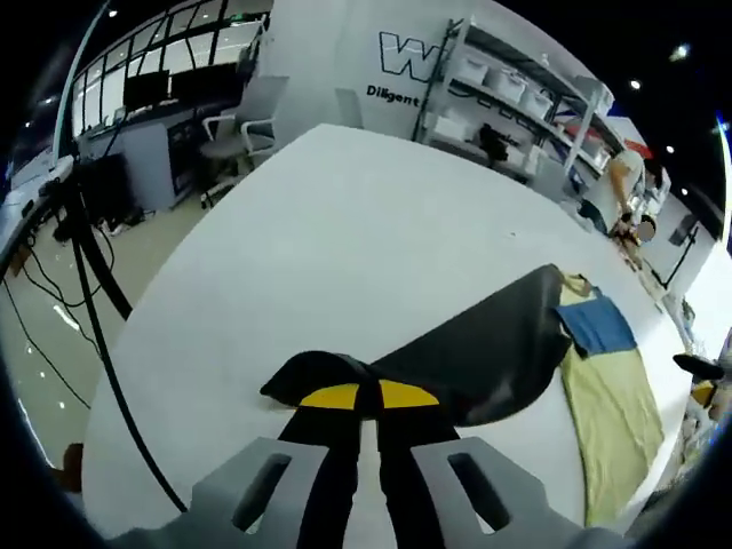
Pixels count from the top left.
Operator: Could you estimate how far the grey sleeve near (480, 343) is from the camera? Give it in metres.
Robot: 0.194 m
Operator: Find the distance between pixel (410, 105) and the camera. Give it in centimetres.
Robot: 198.7 cm
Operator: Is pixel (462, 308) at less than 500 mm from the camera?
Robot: yes
